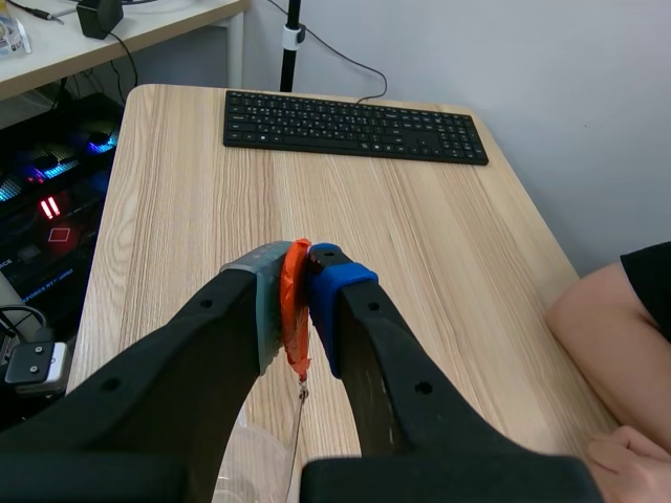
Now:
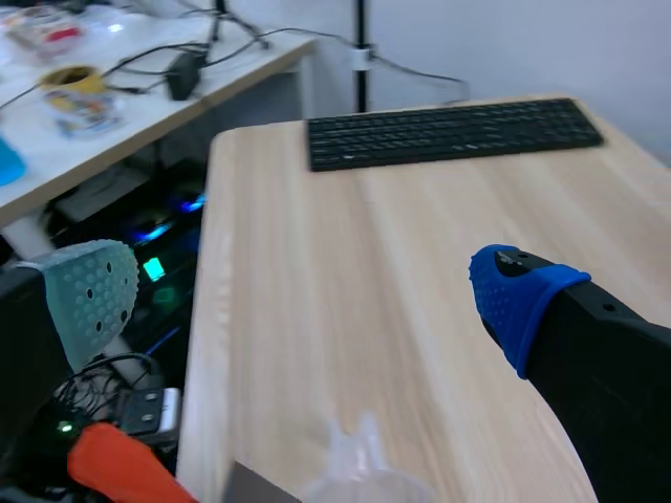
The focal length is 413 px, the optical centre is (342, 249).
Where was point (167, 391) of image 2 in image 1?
[55, 345]
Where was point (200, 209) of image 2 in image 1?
[110, 155]
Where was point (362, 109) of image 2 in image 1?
[287, 86]
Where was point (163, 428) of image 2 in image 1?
[49, 379]
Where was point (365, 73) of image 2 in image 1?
[294, 52]
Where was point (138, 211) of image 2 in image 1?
[37, 143]
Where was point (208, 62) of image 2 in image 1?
[133, 0]
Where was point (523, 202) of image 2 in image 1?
[409, 207]
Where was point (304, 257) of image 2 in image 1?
[205, 231]
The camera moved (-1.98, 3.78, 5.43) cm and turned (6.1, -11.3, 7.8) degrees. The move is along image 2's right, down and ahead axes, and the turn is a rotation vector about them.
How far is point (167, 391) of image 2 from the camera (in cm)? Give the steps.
Match in image 1: (55, 345)
Lens distortion: small
Without the rotation = (55, 345) rotated by (-6.1, 11.3, -7.8) degrees = (172, 411)
Parallax in y = 411 - 391 = 20 px
Pixels from centre = 411 - 249 = 162 px
Depth = (focal length * move down - pixels from centre * move ahead) / parallax = (413 * 3.78 - 162 * 5.43) / 20 = (1561.14 - 879.66) / 20 = 681.48 / 20 = 34.1 cm
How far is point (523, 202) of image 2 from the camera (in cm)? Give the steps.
Match in image 1: (409, 207)
Lens distortion: small
Without the rotation = (409, 207) rotated by (-6.1, 11.3, -7.8) degrees = (492, 235)
Parallax in y = 235 - 202 = 33 px
Pixels from centre = 235 - 249 = -14 px
Depth = (focal length * move down - pixels from centre * move ahead) / parallax = (413 * 3.78 - (-14) * 5.43) / 33 = (1561.14 - (-76.02)) / 33 = 1637.16 / 33 = 49.6 cm
